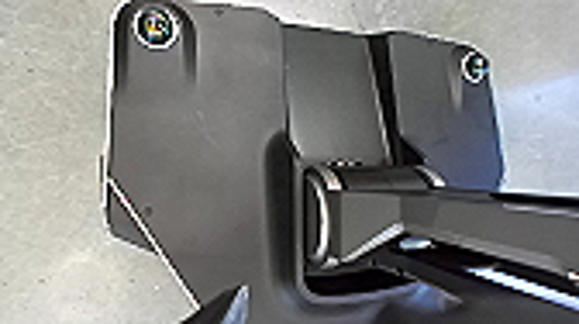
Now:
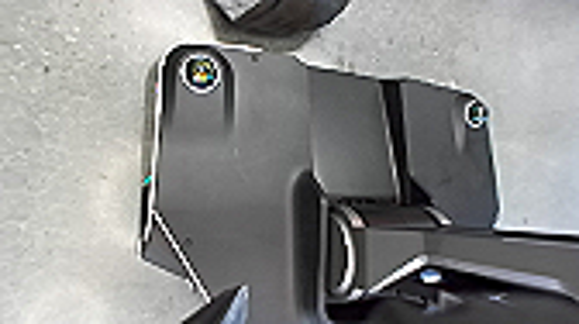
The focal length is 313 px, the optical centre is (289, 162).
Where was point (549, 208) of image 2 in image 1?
[565, 176]
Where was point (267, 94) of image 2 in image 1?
[233, 50]
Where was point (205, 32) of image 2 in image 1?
out of view
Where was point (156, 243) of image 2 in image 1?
[115, 212]
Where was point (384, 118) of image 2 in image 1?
[371, 77]
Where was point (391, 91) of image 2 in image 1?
[377, 46]
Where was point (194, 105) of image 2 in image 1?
[149, 61]
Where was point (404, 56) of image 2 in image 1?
[401, 17]
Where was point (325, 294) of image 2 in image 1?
[304, 265]
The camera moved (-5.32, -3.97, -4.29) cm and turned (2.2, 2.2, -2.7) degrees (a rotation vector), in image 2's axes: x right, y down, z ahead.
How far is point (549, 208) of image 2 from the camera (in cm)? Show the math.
Match in image 1: (565, 176)
Lens distortion: small
With the camera's turn undone = (565, 176) rotated by (-2.2, -2.2, 2.7) degrees = (544, 200)
Parallax in y = 200 - 208 = -8 px, too small to triangulate
Depth ≈ 121.5 cm
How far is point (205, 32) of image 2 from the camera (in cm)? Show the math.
Match in image 1: out of view, so can't triangulate
Depth ≈ 73.9 cm
